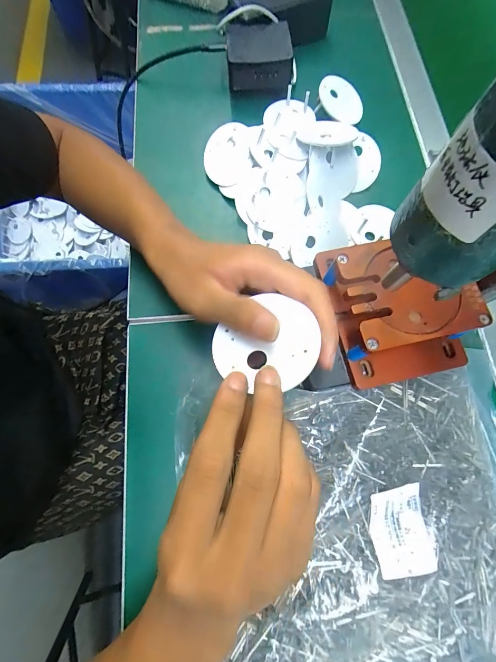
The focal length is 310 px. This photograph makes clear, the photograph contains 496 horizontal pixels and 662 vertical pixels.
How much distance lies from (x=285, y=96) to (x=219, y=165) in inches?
4.97

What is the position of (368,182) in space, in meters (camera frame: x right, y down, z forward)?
(0.135, -0.166, 0.350)

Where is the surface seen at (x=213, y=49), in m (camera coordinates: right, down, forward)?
(-0.041, -0.330, 0.367)

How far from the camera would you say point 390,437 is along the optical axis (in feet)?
0.837

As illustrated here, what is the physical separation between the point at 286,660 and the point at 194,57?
58.2cm

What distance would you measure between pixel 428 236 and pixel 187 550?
15.5 cm

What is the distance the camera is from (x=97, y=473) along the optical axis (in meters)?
0.394

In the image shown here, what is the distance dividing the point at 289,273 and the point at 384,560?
20.8 centimetres

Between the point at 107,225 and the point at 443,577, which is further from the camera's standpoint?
the point at 107,225

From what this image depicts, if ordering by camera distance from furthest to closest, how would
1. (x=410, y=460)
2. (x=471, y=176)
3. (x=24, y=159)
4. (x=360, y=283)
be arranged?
(x=24, y=159), (x=410, y=460), (x=360, y=283), (x=471, y=176)

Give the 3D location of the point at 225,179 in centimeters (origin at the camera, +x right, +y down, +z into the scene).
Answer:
(-2.5, -16.6, 34.1)

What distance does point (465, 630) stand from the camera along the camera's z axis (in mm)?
223

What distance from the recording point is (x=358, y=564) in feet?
0.711

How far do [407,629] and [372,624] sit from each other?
25 millimetres

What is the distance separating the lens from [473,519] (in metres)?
0.234

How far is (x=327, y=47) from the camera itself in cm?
37.7

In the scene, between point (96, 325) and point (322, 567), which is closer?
point (322, 567)

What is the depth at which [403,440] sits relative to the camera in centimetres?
25.3

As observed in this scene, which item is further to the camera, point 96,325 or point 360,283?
point 96,325

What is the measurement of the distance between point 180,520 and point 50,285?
552mm

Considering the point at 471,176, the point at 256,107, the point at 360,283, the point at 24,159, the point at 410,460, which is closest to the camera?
the point at 471,176

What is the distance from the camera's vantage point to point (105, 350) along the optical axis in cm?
39.9

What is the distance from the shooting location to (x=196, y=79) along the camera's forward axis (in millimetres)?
383
